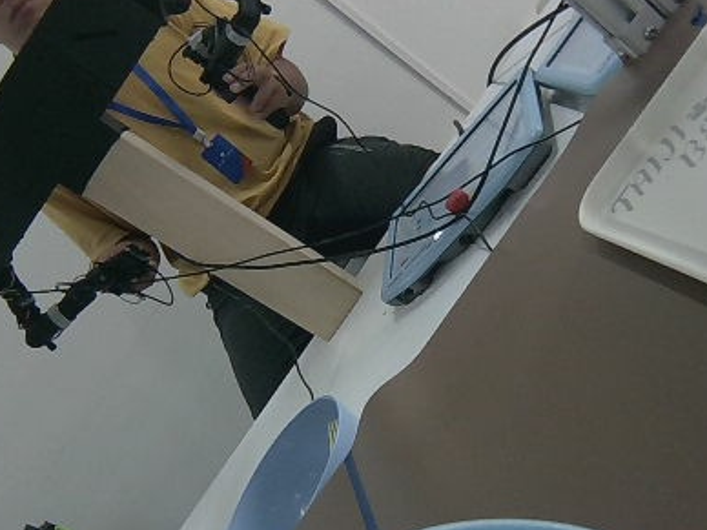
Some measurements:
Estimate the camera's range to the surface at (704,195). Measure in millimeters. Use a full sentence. The surface at (704,195) is at a depth of 429 millimeters.
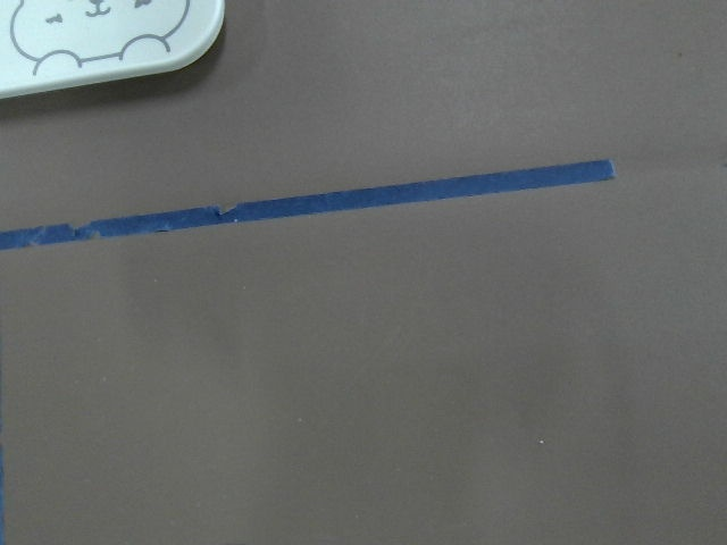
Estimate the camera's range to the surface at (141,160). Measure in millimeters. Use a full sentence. The surface at (141,160) is at a depth of 276 millimeters.
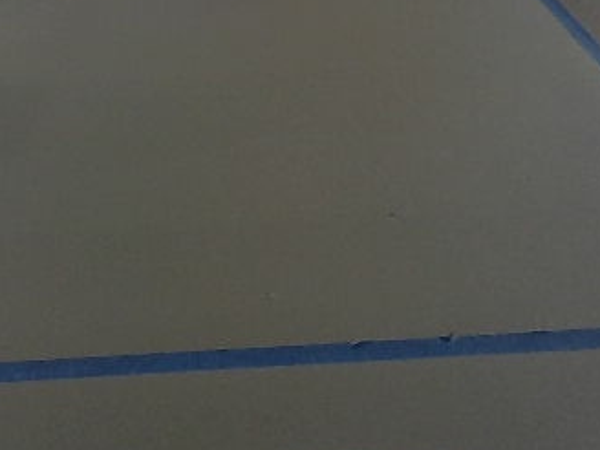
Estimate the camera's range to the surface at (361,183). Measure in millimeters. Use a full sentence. The surface at (361,183) is at a depth of 385 millimeters.
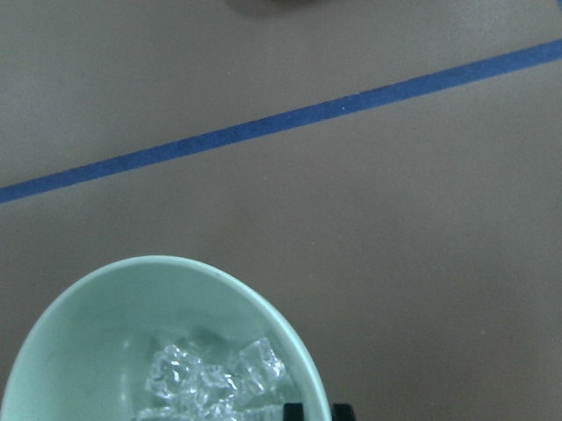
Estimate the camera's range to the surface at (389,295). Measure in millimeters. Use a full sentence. The surface at (389,295) is at a depth of 187 millimeters.
